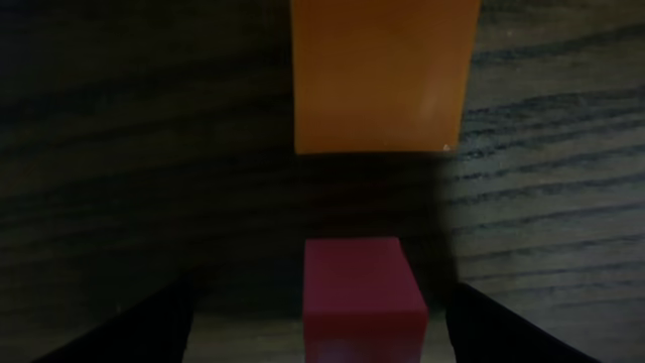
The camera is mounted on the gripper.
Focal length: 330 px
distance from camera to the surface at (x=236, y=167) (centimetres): 8.0
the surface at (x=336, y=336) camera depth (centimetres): 6.4
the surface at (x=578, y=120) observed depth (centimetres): 7.7
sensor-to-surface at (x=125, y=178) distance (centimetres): 8.1
